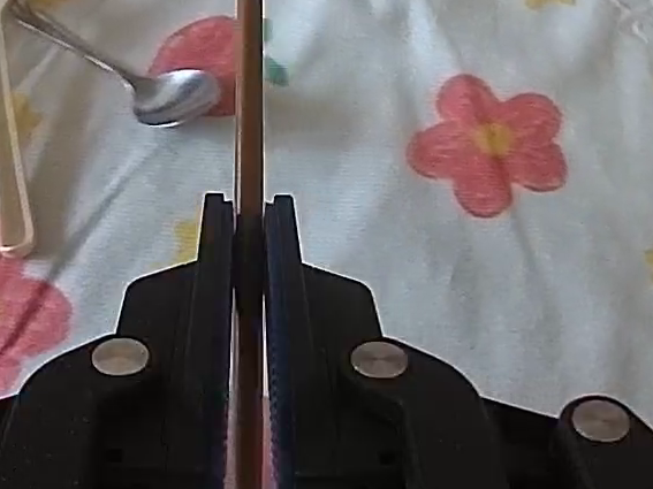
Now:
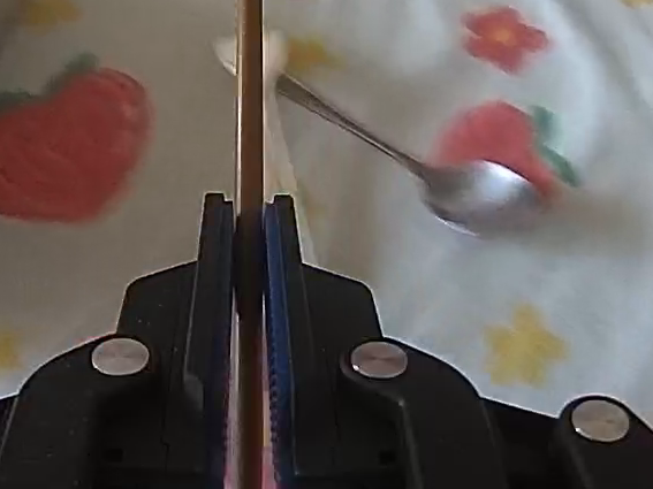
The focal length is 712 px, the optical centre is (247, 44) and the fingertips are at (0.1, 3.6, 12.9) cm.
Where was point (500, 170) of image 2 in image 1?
[193, 74]
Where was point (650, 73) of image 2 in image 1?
out of view
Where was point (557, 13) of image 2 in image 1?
out of view
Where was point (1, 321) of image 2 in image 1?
out of view
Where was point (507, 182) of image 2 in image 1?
[183, 80]
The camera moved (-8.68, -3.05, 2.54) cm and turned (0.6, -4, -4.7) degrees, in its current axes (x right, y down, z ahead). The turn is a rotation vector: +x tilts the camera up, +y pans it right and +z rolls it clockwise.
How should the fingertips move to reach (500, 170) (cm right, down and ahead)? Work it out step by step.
Same point in image 1: (193, 74)
Lens distortion: large, but it mostly cancels out here
Corrected for the turn = (193, 74) rotated by (-0.6, 4, 4.7) degrees = (240, 79)
Disparity in x = 240 - 500 = -260 px
Pixels from centre = 240 - 247 = -7 px
Depth = (focal length * move right - pixels from centre * move ahead) / disparity = (712 * (-8.68) - (-7) * 2.54) / (-260) = (-6180.16 - (-17.78)) / (-260) = -6162.38 / (-260) = 23.7 cm
Right of the camera ≈ 8.9 cm
Down from the camera ≈ 4.4 cm
Offset = (right, down, depth) - fingertips = (8.9, 4.4, 23.7) - (0.1, 3.6, 12.9) = (8.8, 0.8, 10.8) cm
Between the fingers? no
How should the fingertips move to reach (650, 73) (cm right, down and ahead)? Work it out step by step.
Same point in image 1: out of view, so can't triangulate
Depth by eye ≈ 25.8 cm
Right of the camera ≈ 16.5 cm
Down from the camera ≈ 1.2 cm
Offset = (right, down, depth) - fingertips = (16.5, 1.2, 25.8) - (0.1, 3.6, 12.9) = (16.4, -2.4, 12.9) cm
Between the fingers? no
